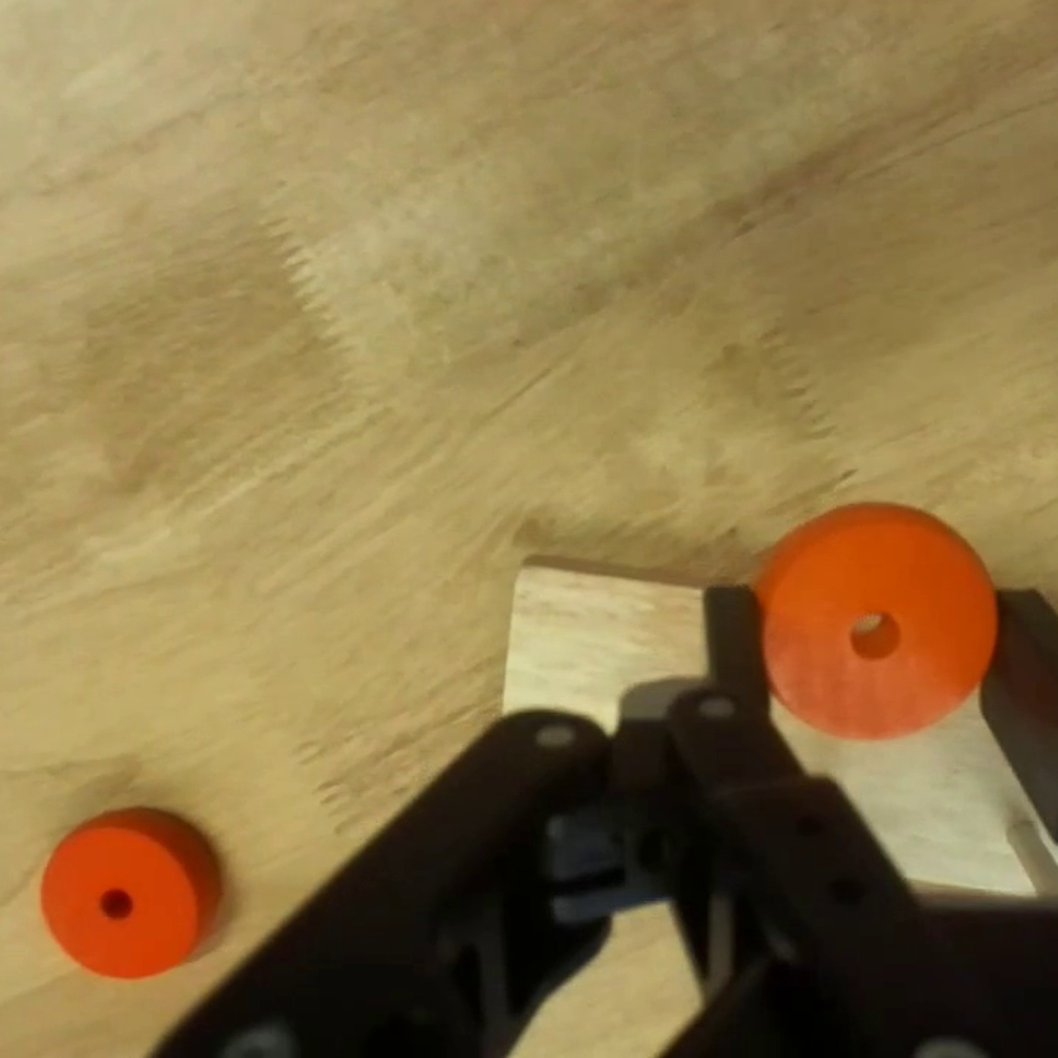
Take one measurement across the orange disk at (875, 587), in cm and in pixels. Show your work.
Physical size ≈ 3.6 cm
Edge pixels: (866, 505), (892, 737)
Size in the image = √((892 - 866)² + (737 - 505)²) = 233 px
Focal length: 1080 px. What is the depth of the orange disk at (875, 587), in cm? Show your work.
Depth = focal length · physical size / size in the image = 1080 · 3.6 / 233 = 16.7 cm
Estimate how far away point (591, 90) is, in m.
0.211
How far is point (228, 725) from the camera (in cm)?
23.6
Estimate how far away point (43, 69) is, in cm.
21.7
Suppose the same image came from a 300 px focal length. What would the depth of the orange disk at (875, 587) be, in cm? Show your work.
Depth = focal length · physical size / size in the image = 300 · 3.6 / 233 = 4.6 cm
